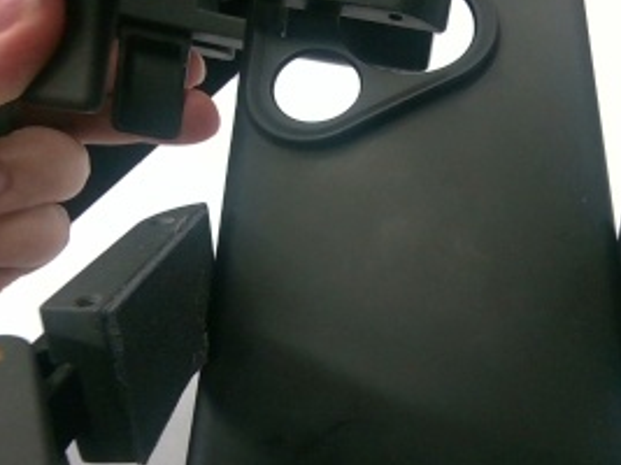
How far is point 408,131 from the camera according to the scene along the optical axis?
0.10 metres

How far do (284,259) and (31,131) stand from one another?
9.6 centimetres

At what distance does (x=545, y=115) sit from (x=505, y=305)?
0.125ft

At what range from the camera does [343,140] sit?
0.10 metres

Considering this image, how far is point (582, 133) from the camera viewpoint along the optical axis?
0.296 ft

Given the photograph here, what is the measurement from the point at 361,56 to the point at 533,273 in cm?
6.5

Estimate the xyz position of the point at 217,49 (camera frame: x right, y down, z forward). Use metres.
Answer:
(-0.028, -0.057, 0.164)

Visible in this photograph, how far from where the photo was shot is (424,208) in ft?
0.30

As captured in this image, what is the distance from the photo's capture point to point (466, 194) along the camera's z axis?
9.0 cm

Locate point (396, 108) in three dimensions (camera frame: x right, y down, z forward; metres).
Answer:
(0.017, -0.024, 0.096)

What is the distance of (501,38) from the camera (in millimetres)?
98

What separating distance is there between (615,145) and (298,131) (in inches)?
7.61

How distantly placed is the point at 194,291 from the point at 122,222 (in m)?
0.34

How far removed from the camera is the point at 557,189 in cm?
8.8

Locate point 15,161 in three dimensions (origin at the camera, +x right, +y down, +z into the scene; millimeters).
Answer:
(-76, -18, 142)

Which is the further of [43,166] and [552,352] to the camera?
[43,166]

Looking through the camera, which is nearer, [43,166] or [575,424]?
[575,424]

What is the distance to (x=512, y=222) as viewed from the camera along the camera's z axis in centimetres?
8.7

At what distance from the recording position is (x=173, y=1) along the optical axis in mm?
139

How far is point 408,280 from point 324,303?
15 mm

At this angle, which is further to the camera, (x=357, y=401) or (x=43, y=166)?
(x=43, y=166)
